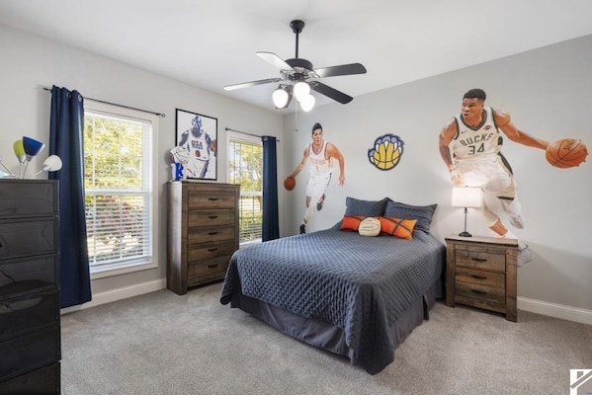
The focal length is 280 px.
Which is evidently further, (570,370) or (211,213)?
(211,213)

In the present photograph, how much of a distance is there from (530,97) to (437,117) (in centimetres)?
88

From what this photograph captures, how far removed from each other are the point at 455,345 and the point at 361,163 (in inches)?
101

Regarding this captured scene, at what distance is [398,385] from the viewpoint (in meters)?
1.70

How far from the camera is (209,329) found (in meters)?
2.43

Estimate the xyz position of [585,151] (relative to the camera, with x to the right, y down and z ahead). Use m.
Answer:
(2.65, -0.42, 2.52)

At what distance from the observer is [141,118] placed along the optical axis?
3.28 metres

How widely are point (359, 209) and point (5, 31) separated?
396 cm

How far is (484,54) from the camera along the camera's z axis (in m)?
2.87

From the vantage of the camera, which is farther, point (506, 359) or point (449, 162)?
point (449, 162)

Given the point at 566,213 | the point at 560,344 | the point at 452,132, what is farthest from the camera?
the point at 452,132

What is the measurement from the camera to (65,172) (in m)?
2.68

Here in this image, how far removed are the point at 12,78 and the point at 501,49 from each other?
4559 millimetres

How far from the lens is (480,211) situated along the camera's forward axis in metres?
3.07

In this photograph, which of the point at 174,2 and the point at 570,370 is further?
the point at 174,2

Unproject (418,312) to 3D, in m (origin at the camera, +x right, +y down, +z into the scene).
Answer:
(1.08, 1.01, 2.45)

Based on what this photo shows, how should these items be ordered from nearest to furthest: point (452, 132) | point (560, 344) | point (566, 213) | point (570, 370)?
point (570, 370)
point (560, 344)
point (566, 213)
point (452, 132)

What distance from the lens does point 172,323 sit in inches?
101

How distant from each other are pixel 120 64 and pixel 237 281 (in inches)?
106

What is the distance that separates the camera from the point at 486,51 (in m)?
2.81

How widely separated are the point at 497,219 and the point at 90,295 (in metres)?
4.25

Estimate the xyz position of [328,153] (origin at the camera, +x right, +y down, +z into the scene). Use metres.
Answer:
(0.53, -0.71, 4.50)

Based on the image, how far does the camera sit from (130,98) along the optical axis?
3.22m
